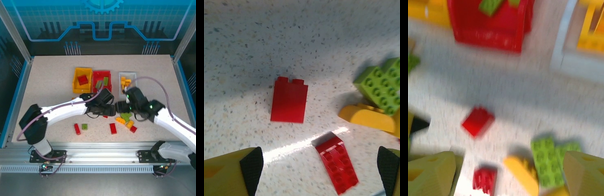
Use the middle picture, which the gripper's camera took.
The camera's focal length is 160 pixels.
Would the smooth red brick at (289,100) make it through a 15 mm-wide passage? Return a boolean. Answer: false
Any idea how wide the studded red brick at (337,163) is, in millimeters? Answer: 31 mm wide.
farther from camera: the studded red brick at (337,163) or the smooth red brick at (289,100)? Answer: The studded red brick sits farther back.
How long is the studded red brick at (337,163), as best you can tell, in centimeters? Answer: 6.5 cm or so.
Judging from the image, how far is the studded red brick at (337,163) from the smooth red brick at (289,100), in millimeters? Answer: 98 mm or so.
